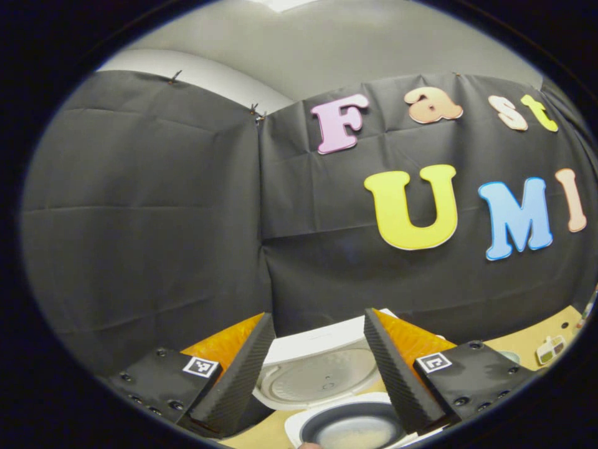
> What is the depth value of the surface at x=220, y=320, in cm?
About 68 centimetres
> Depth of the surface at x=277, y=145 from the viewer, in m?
About 1.04 metres
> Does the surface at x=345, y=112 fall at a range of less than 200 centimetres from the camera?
Yes
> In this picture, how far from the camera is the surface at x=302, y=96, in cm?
About 262 centimetres
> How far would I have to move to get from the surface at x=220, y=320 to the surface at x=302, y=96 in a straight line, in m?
About 3.42 metres
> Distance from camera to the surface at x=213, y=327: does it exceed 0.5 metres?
Yes
